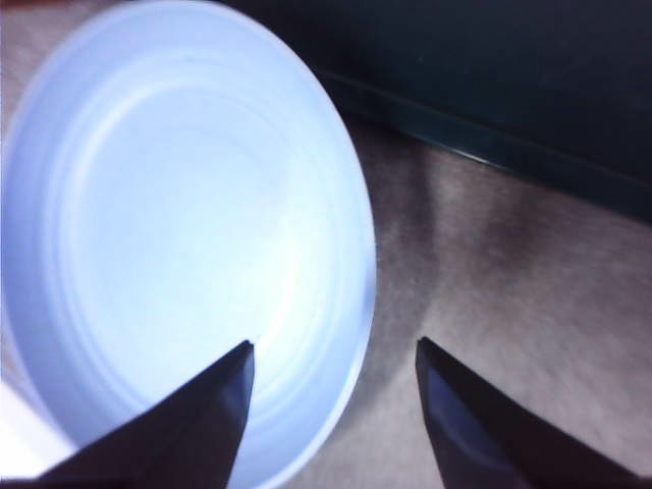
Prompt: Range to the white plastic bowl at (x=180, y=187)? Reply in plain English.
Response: Roughly 20.4 cm.

